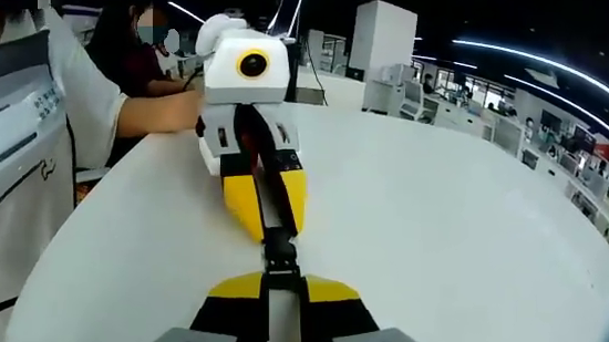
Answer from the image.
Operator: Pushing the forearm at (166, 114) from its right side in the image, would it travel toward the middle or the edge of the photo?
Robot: The edge.
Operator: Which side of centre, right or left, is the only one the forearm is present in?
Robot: Left.
